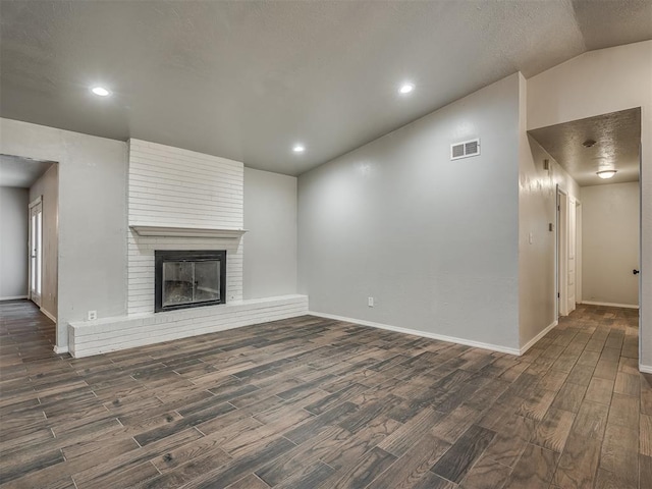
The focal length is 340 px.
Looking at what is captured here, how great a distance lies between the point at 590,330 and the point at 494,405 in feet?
11.4

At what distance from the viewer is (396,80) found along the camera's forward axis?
3529mm

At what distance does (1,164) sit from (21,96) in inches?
122

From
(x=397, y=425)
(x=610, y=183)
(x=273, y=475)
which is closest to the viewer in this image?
(x=273, y=475)

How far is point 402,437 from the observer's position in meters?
2.07

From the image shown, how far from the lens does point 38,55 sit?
8.43 feet

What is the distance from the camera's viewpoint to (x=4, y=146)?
3508 mm

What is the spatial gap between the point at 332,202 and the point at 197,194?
2150mm

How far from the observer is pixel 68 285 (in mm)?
3875

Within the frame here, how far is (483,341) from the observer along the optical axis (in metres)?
3.91

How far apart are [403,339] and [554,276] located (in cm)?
264

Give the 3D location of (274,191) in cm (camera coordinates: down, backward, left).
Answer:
(-97, -605, 93)

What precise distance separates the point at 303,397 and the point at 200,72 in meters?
2.95

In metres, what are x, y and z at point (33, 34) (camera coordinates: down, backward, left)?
(-1.48, -2.36, 2.07)

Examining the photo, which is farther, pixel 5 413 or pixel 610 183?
pixel 610 183

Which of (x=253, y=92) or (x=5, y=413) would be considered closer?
(x=5, y=413)

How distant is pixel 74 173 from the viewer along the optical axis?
12.9 ft

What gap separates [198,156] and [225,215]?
945mm

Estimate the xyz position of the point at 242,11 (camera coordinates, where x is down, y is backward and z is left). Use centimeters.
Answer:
(-168, -242, 60)

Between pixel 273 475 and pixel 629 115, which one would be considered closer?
pixel 273 475

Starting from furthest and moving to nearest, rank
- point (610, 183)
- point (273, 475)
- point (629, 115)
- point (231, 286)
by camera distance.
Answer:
point (610, 183) → point (231, 286) → point (629, 115) → point (273, 475)

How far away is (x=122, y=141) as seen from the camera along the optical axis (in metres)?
4.29

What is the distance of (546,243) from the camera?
4.64 meters
